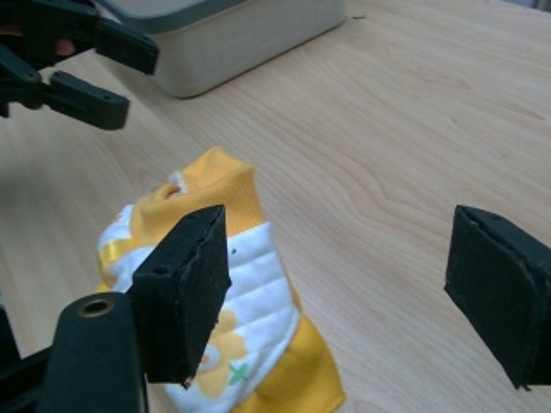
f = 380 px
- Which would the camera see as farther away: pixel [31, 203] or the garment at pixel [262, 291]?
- pixel [31, 203]
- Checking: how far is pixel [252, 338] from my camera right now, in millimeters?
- 138 millimeters
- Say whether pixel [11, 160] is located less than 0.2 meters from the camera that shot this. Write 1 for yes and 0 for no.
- 0
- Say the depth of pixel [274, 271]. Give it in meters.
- 0.146 meters
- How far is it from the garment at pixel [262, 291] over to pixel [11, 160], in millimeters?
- 349 millimeters
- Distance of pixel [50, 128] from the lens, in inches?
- 15.9 inches
